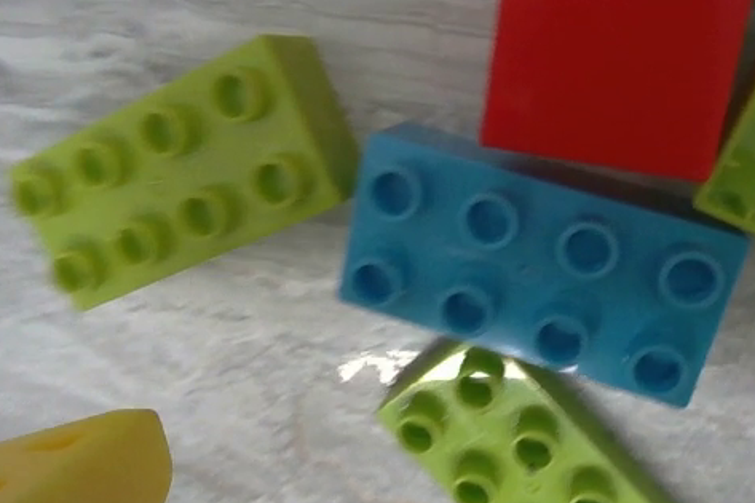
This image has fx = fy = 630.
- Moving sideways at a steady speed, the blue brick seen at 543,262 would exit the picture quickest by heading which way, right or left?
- right
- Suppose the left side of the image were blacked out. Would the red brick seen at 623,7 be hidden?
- no
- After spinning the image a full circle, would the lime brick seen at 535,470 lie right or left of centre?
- right
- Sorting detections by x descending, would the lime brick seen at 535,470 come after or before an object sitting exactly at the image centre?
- before
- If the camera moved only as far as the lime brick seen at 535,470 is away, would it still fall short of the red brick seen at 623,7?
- no
